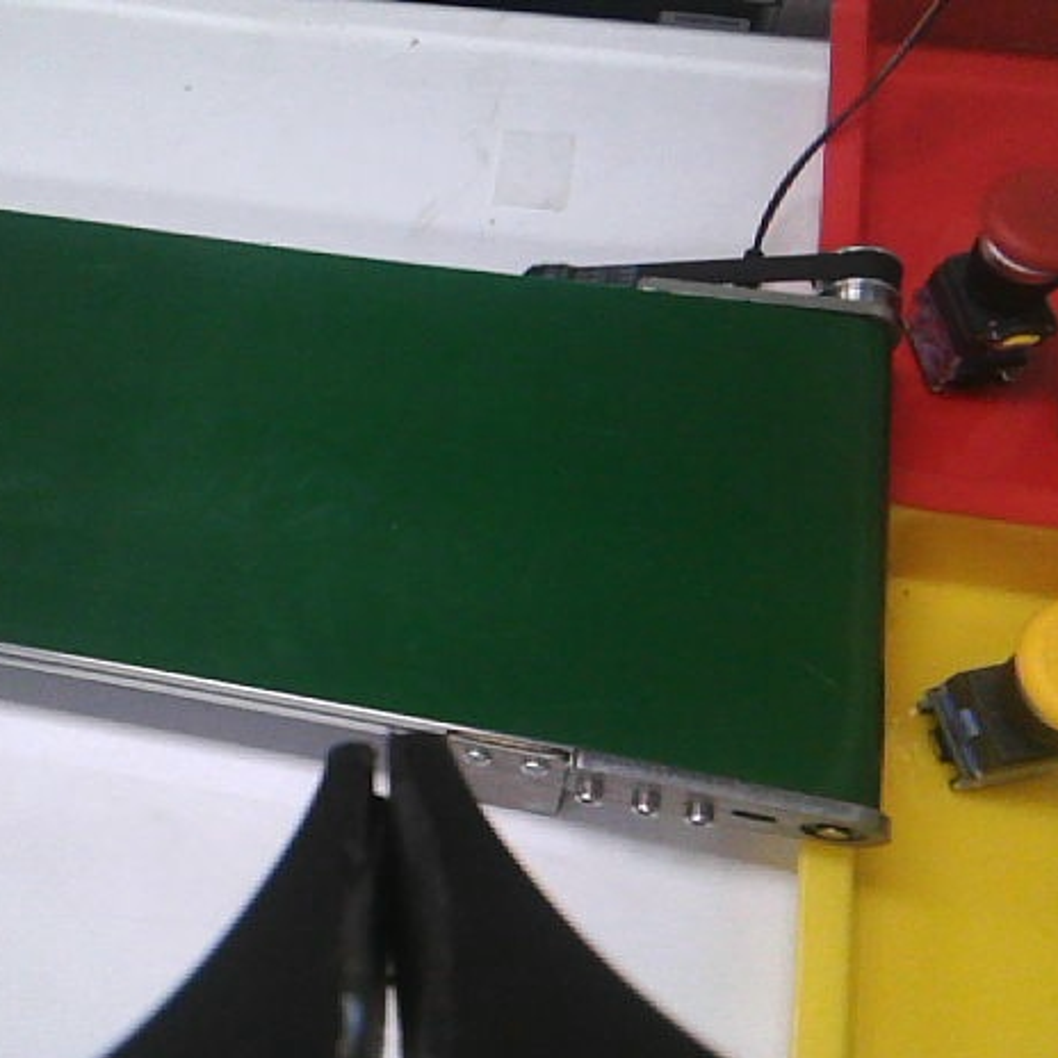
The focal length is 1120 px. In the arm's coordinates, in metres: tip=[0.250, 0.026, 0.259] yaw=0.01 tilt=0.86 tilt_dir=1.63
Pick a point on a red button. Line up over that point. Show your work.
Red button: at (1047, 217)
Going straight down, the gripper lands at: (458, 1029)
Offset right in the picture ≈ 0.189 m
Offset up in the picture ≈ 0.214 m
Picture right, in the arm's axes = (cos(yaw), sin(yaw)) = (cos(0.01), sin(0.01)) = (1.000, 0.010)
Picture up, in the arm's axes = (-sin(yaw), cos(yaw)) = (-0.010, 1.000)
Move = offset right × picture right + offset up × picture up = 0.189 × (1.000, 0.010) + 0.214 × (-0.010, 1.000) = (0.187, 0.216) m
New position = tip + move = (0.250, 0.026) + (0.187, 0.216) = (0.437, 0.242) m
Distance to move = √(0.187² + 0.216²) = 0.286 m
Lined up before the move (within 0.02 m)? 0.286 ≥ 0.02, so no
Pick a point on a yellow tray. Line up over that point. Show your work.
Yellow tray: at (956, 940)
Going straight down, the gripper lands at: (458, 1029)
Offset right in the picture ≈ 0.145 m
Offset up in the picture ≈ 0.021 m
Picture right, in the arm's axes = (cos(yaw), sin(yaw)) = (cos(0.01), sin(0.01)) = (1.000, 0.010)
Picture up, in the arm's axes = (-sin(yaw), cos(yaw)) = (-0.010, 1.000)
Move = offset right × picture right + offset up × picture up = 0.145 × (1.000, 0.010) + 0.021 × (-0.010, 1.000) = (0.145, 0.022) m
New position = tip + move = (0.250, 0.026) + (0.145, 0.022) = (0.395, 0.048) m
Distance to move = √(0.145² + 0.022²) = 0.147 m
Lined up before the move (within 0.02 m)? 0.147 ≥ 0.02, so no
